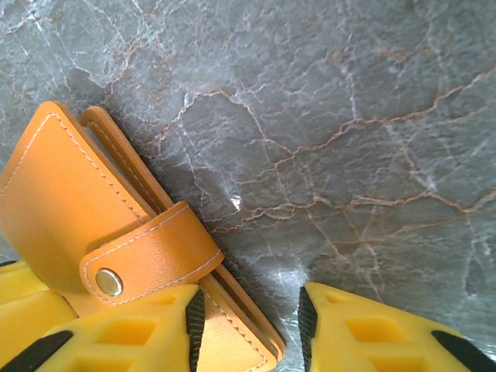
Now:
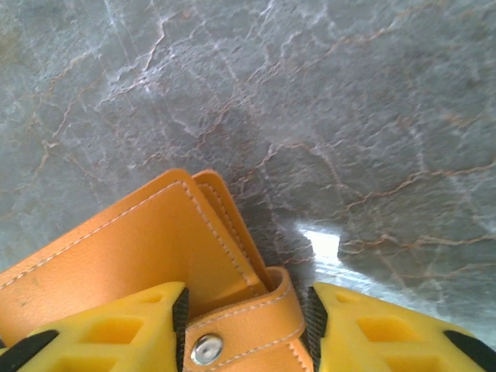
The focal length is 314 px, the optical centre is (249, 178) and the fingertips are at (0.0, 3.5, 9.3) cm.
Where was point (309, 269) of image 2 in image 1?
[238, 238]
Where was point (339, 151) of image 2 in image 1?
[262, 98]
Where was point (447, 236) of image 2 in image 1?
[382, 196]
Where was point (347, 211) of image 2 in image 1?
[274, 170]
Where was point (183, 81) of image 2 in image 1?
[80, 15]
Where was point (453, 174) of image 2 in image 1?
[388, 121]
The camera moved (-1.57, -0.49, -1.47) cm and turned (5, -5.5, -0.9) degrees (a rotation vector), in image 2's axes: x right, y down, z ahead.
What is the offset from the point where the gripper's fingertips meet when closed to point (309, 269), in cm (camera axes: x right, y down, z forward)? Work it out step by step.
In image 1: (238, 238)
Lens distortion: small
Without the rotation = (238, 238) rotated by (-5, 5.5, 0.9) degrees = (267, 267)
Shift in x = 267 - 309 = -42 px
Pixels from centre = 267 - 249 = 18 px
Depth = (focal length * move right - pixels from centre * move ahead) / shift = (314 * (-1.57) - 18 * (-1.47)) / (-42) = (-492.98 - (-26.46)) / (-42) = -466.52 / (-42) = 11.1 cm
Right of the camera = (x - centre x) * depth / focal length = (309 - 249) * 11.1 / 314 = 2.1 cm
Down from the camera = (y - centre y) * depth / focal length = (269 - 178) * 11.1 / 314 = 3.2 cm
Offset = (right, down, depth) - fingertips = (2.1, 3.2, 11.1) - (0.0, 3.5, 9.3) = (2.1, -0.3, 1.8) cm
Between the fingers? no
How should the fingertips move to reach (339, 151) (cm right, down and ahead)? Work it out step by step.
In image 1: (262, 98)
Lens distortion: small
Without the rotation = (262, 98) rotated by (-5, 5.5, 0.9) degrees = (293, 127)
Shift in x = 293 - 339 = -46 px
Pixels from centre = 293 - 249 = 44 px
Depth = (focal length * move right - pixels from centre * move ahead) / shift = (314 * (-1.57) - 44 * (-1.47)) / (-46) = (-492.98 - (-64.68)) / (-46) = -428.3 / (-46) = 9.3 cm
Right of the camera = (x - centre x) * depth / focal length = (339 - 249) * 9.3 / 314 = 2.7 cm
Down from the camera = (y - centre y) * depth / focal length = (151 - 178) * 9.3 / 314 = -0.8 cm
Offset = (right, down, depth) - fingertips = (2.7, -0.8, 9.3) - (0.0, 3.5, 9.3) = (2.7, -4.3, 0.0) cm
Between the fingers? no
